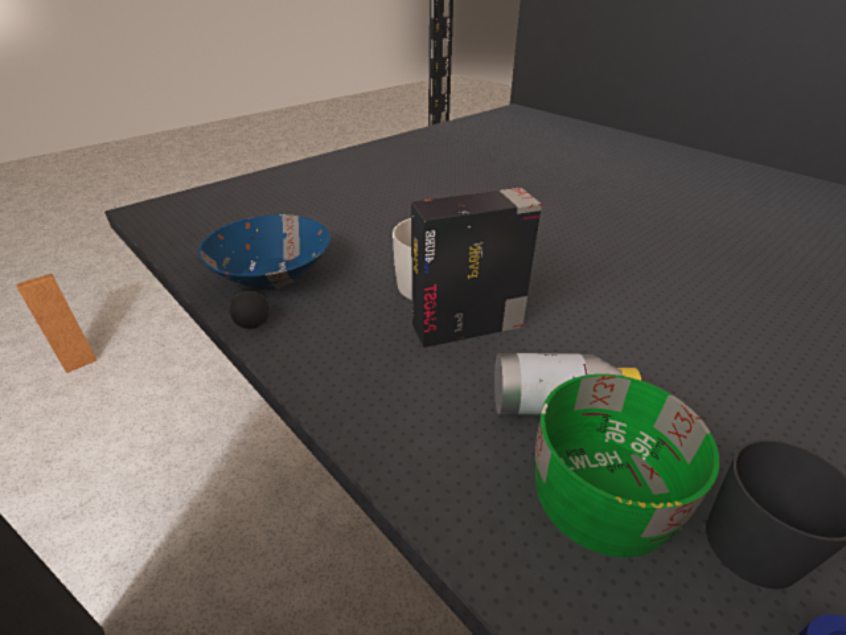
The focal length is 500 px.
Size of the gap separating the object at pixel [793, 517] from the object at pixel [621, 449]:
8mm
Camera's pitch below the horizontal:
37 deg
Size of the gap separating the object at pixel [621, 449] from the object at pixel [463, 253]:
141mm
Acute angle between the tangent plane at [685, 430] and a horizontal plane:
88 deg
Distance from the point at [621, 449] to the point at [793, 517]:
115mm
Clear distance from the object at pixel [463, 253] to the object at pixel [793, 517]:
232mm
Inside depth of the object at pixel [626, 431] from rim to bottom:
65mm
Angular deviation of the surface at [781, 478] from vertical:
5 deg
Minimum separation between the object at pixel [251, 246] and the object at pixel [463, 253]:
124mm
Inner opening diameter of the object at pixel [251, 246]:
144mm
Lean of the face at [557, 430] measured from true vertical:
7 deg
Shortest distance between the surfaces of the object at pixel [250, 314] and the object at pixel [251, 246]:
14mm
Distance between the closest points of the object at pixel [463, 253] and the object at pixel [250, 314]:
149mm
